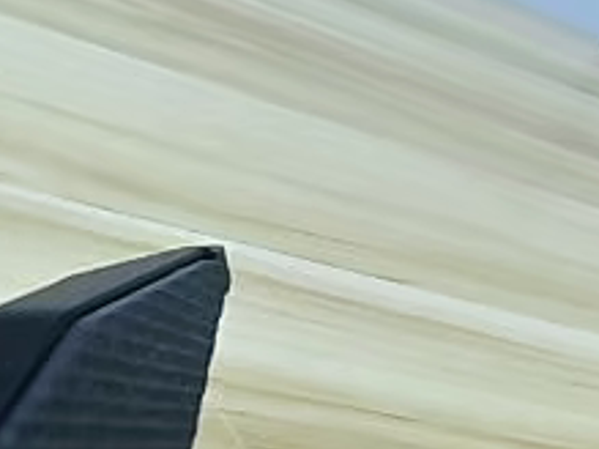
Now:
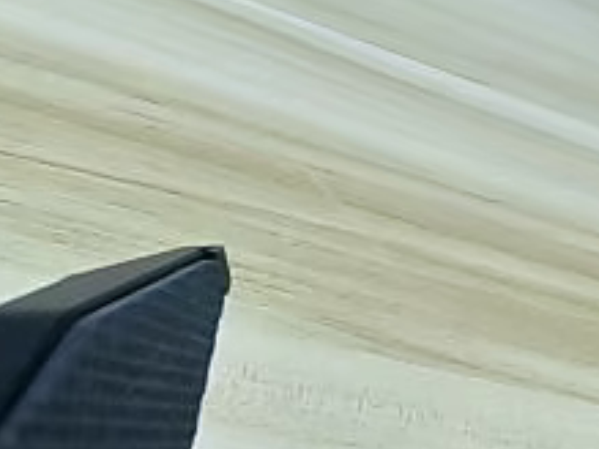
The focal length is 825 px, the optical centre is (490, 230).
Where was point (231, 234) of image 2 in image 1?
out of view
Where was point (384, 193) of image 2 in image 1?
[298, 431]
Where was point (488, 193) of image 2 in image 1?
[404, 412]
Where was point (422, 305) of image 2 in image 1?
out of view
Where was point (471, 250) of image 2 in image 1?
out of view
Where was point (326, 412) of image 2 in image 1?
out of view
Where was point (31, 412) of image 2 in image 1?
on the gripper
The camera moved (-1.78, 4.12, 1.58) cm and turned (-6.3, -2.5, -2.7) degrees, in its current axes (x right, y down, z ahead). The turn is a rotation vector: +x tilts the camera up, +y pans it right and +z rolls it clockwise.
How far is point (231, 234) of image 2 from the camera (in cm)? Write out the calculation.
In image 1: out of view, so can't triangulate
Estimated depth ~ 20.0 cm
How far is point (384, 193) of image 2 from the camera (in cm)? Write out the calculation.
In image 1: (298, 431)
Lens distortion: small
Without the rotation = (298, 431) rotated by (6.3, 2.5, 2.7) degrees = (332, 328)
Shift in y = 328 - 193 = 135 px
Pixels from centre = 328 - 230 = 98 px
Depth = (focal length * move down - pixels from centre * move ahead) / shift = (825 * 4.12 - 98 * 1.58) / 135 = (3399 - 154.84) / 135 = 3244.16 / 135 = 24.0 cm
